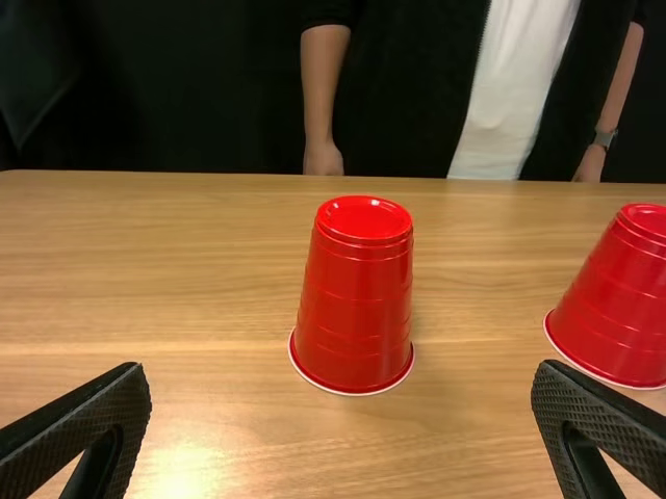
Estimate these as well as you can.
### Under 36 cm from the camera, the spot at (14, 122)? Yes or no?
No.

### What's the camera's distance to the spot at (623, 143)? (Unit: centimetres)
Approximately 72.7 cm.

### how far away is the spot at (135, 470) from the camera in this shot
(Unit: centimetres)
Approximately 22.2 cm.

